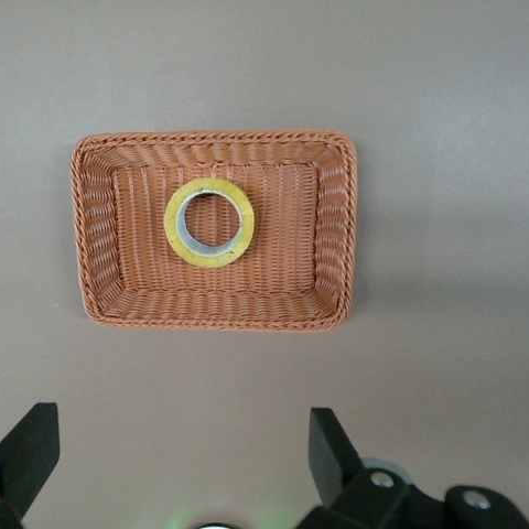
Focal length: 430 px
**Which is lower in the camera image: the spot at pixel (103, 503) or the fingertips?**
The spot at pixel (103, 503)

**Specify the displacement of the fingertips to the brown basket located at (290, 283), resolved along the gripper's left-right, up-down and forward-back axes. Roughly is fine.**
Right 118 millimeters, then up 5 millimeters, then forward 426 millimeters

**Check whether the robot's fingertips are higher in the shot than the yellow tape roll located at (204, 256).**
No

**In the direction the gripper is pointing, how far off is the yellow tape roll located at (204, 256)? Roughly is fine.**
About 387 millimeters

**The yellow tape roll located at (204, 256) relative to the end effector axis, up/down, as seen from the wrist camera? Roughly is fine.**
Up 45 millimeters

